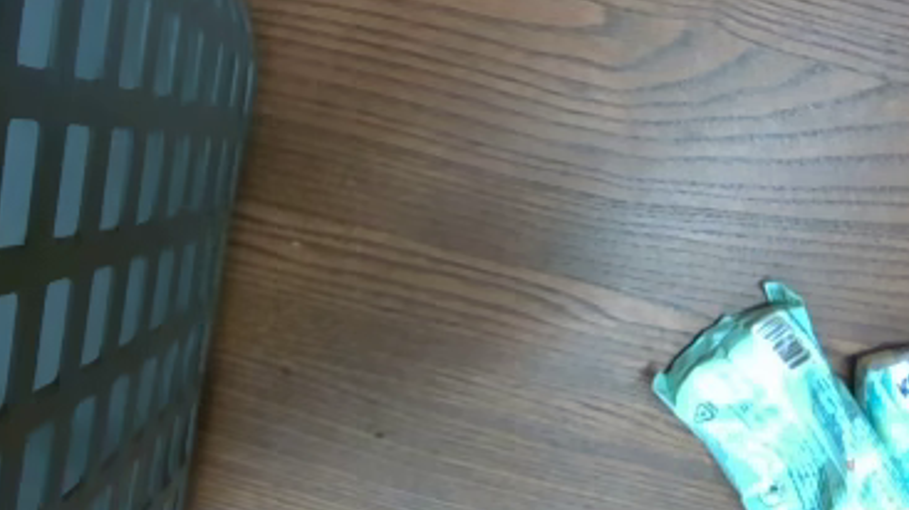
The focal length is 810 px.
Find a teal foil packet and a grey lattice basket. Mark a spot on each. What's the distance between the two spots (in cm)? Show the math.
Teal foil packet: at (749, 384), depth ≈ 35.7 cm
Grey lattice basket: at (60, 134), depth ≈ 17.1 cm
Offset in the image plane ≈ 21.3 cm
Depth offset = 35.7 − 17.1 = 18.6 cm
Total distance = √(offset in the image plane² + depth offset²) = √(21.3² + 18.6²) = 28.3 cm
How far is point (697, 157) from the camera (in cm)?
36.6
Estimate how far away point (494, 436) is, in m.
0.386
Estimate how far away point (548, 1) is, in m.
0.358
